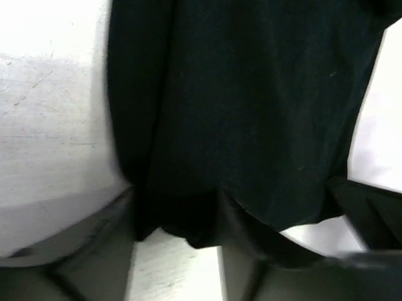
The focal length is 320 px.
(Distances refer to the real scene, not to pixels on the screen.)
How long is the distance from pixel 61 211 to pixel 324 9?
0.210m

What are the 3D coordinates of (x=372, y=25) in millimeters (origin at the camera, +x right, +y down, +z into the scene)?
(141, -103, 267)

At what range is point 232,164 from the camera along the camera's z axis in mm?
178

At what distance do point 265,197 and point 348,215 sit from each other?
110 mm

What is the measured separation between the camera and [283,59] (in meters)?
0.202

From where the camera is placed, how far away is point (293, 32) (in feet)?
0.674

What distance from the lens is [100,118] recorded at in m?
0.133

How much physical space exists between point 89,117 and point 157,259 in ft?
0.273

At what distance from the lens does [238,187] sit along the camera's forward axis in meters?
0.184

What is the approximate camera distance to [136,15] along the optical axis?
13.4 centimetres

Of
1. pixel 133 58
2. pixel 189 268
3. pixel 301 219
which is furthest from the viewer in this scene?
pixel 301 219

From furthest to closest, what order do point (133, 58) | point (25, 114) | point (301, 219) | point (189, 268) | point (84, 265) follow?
point (301, 219)
point (189, 268)
point (133, 58)
point (25, 114)
point (84, 265)

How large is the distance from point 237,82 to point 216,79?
1.7 cm

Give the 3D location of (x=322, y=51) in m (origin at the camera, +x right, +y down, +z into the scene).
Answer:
(0.087, -0.071, 0.232)

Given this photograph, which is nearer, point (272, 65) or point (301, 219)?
point (272, 65)

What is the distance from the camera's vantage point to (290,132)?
208mm

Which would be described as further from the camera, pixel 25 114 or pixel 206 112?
pixel 206 112

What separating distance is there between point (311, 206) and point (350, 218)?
38mm

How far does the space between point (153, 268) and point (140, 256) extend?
1.2 centimetres

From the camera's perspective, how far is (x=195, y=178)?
0.161 metres

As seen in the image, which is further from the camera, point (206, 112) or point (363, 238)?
point (363, 238)

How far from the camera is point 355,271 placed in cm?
3.2

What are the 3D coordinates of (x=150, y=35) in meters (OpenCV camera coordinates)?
(-0.022, -0.050, 0.139)
